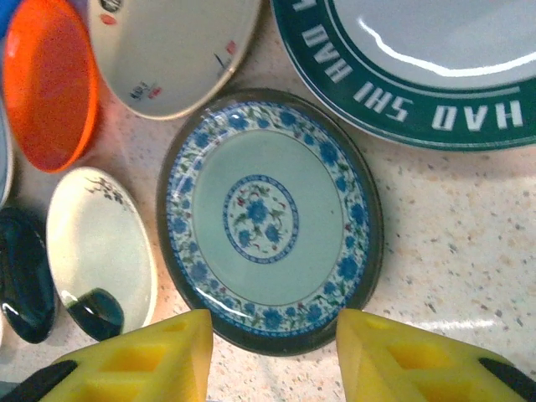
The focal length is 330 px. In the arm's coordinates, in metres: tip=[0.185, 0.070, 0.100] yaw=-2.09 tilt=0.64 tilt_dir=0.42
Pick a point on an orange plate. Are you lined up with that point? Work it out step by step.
Orange plate: at (51, 79)
Going straight down, the gripper lands at: (358, 259)
Error right in the picture ≈ -0.287 m
Error up in the picture ≈ 0.132 m
Picture right, in the arm's axes = (cos(yaw), sin(yaw)) = (cos(-2.09), sin(-2.09)) = (-0.496, -0.868)
Picture up, in the arm's axes = (-sin(yaw), cos(yaw)) = (0.868, -0.496)
Move = error right × picture right + error up × picture up = -0.287 × (-0.496, -0.868) + 0.132 × (0.868, -0.496) = (0.257, 0.184) m
Goal = tip + move = (0.185, 0.070) + (0.257, 0.184) = (0.442, 0.254) m
Distance to move = √(0.257² + 0.184²) = 0.316 m
Lined up (within 0.02 m)? 0.316 ≥ 0.02, so no
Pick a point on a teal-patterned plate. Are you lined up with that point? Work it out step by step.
Teal-patterned plate: at (270, 211)
Going straight down, the gripper lands at: (358, 259)
Error right in the picture ≈ -0.054 m
Error up in the picture ≈ 0.021 m
Picture right, in the arm's axes = (cos(yaw), sin(yaw)) = (cos(-2.09), sin(-2.09)) = (-0.496, -0.868)
Picture up, in the arm's axes = (-sin(yaw), cos(yaw)) = (0.868, -0.496)
Move = error right × picture right + error up × picture up = -0.054 × (-0.496, -0.868) + 0.021 × (0.868, -0.496) = (0.045, 0.036) m
Goal = tip + move = (0.185, 0.070) + (0.045, 0.036) = (0.230, 0.106) m
Distance to move = √(0.045² + 0.036²) = 0.058 m
Lined up (within 0.02 m)? 0.058 ≥ 0.02, so no
